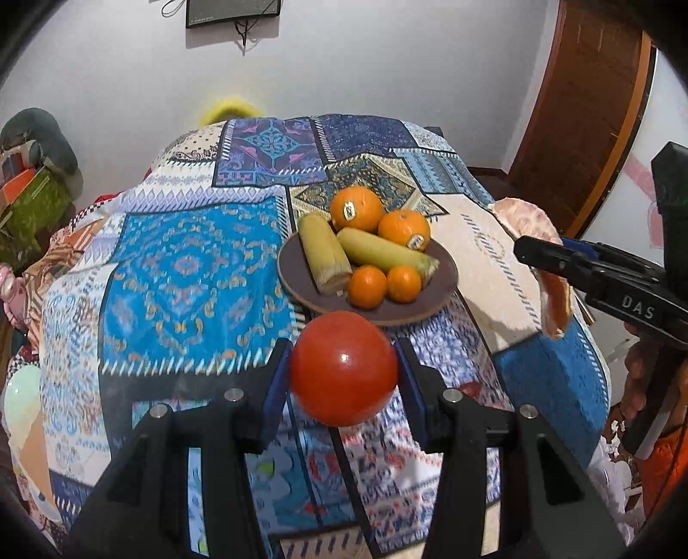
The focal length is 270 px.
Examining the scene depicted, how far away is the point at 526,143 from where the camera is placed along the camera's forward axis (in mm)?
1524

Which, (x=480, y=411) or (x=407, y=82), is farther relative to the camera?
(x=407, y=82)

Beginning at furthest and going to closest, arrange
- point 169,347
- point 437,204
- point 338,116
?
1. point 338,116
2. point 437,204
3. point 169,347

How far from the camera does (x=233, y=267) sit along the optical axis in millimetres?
271

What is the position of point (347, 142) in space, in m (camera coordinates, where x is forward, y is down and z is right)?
(0.492, -0.276, 0.005)

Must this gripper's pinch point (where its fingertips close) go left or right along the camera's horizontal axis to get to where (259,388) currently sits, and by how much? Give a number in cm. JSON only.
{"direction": "left", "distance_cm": 2.8}

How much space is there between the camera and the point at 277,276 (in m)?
0.262

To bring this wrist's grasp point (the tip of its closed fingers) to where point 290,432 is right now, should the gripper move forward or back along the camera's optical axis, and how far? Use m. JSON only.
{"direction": "forward", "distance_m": 0.044}

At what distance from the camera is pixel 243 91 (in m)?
0.917

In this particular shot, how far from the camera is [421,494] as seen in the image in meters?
0.145

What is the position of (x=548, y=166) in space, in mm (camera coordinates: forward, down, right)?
(1403, -825, 1513)

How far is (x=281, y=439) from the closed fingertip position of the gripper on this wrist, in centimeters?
10.7

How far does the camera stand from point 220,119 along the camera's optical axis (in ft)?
3.138

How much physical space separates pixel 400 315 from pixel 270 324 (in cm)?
11.5

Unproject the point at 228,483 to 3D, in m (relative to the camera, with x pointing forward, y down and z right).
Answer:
(0.042, 0.046, -0.026)

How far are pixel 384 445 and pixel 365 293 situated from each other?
4.99 inches

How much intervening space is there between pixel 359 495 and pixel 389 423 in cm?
6.5

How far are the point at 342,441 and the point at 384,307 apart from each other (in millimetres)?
124

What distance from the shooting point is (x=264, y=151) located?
0.440 meters

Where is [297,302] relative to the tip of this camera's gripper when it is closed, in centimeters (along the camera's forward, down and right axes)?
(12.0, -1.1, -4.5)

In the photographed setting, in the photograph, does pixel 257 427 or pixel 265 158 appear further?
pixel 265 158

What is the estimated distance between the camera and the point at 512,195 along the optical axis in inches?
67.82

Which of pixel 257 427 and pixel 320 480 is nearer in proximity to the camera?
pixel 257 427

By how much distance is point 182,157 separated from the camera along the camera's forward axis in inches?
14.42

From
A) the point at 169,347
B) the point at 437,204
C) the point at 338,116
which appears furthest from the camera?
the point at 338,116

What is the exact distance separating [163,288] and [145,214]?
0.569 ft

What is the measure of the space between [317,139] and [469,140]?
157.7cm
